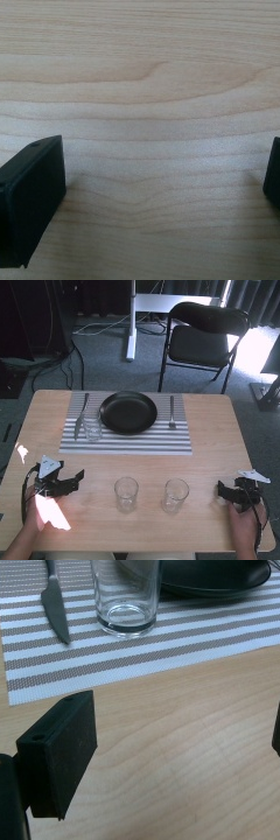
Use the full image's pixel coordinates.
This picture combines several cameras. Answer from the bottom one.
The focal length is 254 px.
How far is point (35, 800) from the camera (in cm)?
7.0
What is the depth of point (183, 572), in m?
0.33
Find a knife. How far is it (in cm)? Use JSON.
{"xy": [55, 604], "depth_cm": 25.5}
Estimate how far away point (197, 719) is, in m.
0.18
